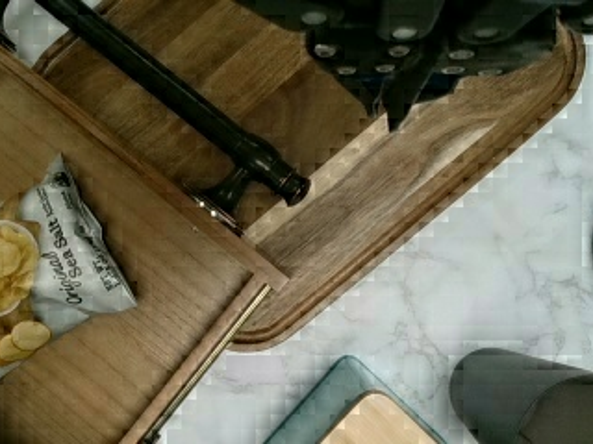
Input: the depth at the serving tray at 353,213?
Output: Looks like 469 millimeters.
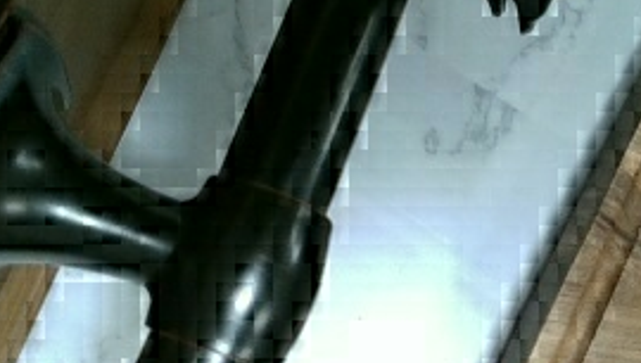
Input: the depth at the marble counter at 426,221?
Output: Looks like 213 millimeters.
